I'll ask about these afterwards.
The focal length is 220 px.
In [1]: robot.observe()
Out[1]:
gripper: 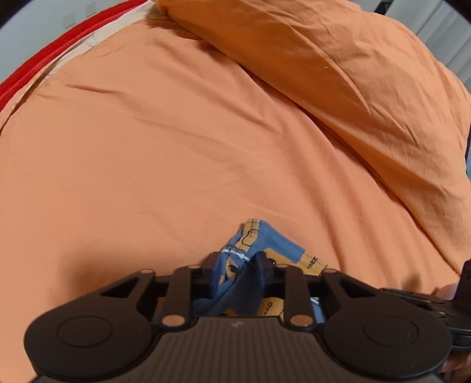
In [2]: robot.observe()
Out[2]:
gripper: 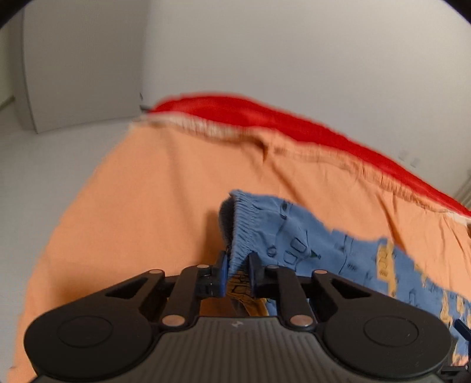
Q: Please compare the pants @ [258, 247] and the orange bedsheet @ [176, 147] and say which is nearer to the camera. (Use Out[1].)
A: The pants.
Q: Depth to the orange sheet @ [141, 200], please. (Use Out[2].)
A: 216 millimetres.
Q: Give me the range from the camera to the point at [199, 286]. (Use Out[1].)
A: 86 millimetres.
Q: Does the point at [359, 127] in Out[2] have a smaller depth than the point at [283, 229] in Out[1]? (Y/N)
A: N.
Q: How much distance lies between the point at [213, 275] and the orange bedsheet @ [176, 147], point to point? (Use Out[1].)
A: 126 millimetres.
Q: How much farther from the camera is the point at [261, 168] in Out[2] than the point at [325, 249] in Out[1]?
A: 132 millimetres.
